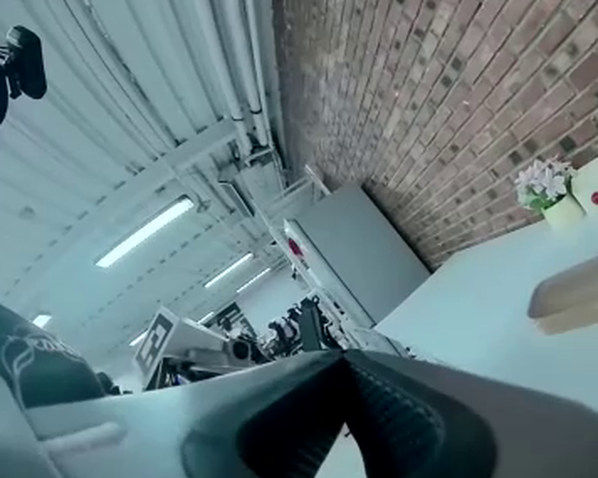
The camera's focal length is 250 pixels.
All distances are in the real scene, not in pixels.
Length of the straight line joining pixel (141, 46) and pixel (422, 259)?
2.41m
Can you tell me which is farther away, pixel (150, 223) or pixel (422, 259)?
Pixel (150, 223)
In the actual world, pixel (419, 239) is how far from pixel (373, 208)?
0.35m
